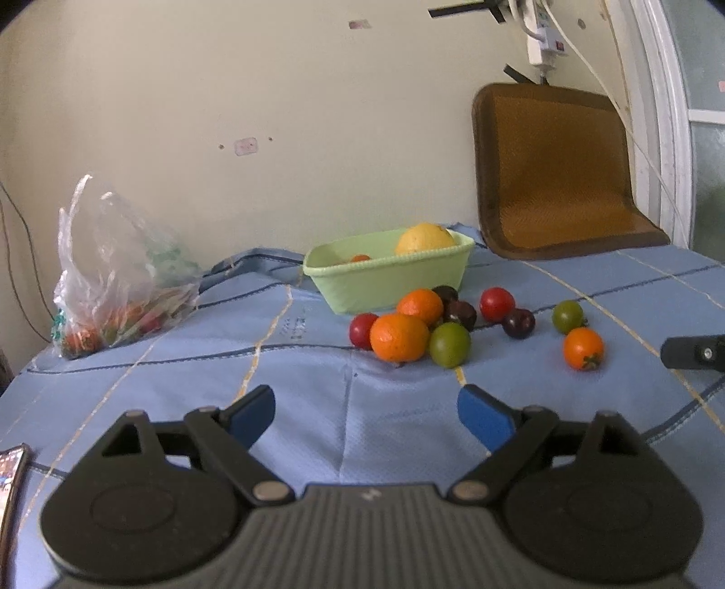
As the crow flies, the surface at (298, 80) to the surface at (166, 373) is 42 centimetres.
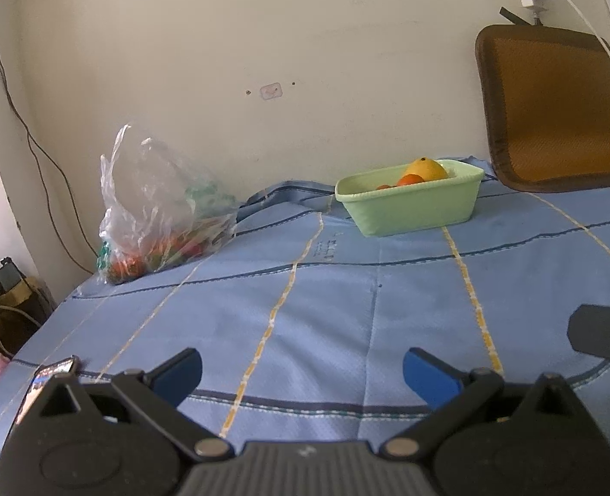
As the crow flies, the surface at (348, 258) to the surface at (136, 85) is 52 centimetres.
